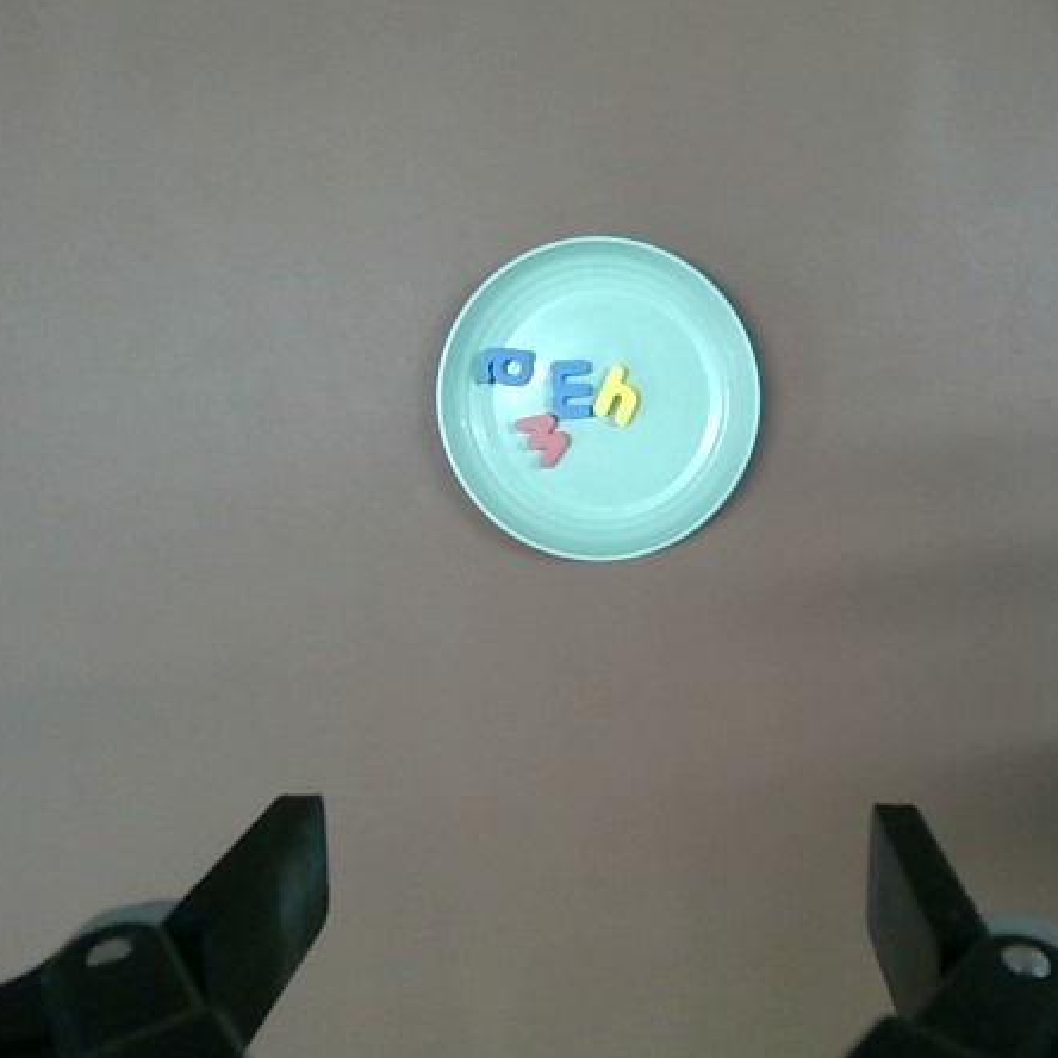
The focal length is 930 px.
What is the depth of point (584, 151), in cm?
57.9
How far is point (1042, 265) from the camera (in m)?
0.596
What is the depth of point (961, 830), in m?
0.639
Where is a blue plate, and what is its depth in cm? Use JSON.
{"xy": [599, 334], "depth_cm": 58.5}
